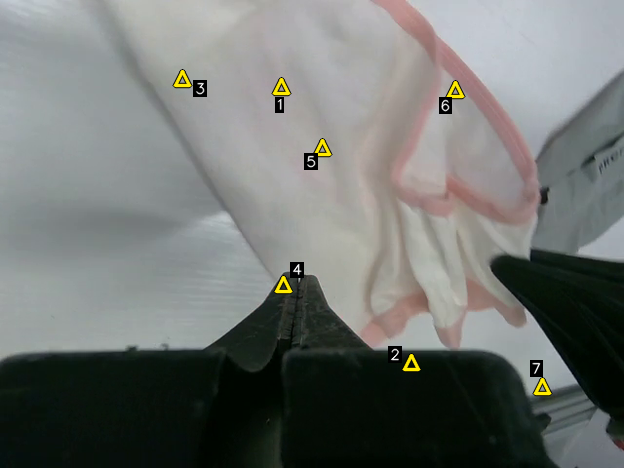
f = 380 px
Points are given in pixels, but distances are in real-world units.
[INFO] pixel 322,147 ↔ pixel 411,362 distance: 6.2 inches
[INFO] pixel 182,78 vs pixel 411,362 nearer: pixel 411,362
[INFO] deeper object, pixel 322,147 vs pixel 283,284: pixel 322,147
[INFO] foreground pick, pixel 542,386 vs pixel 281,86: pixel 281,86
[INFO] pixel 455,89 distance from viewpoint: 7.6 inches
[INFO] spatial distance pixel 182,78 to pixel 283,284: 3.3 inches
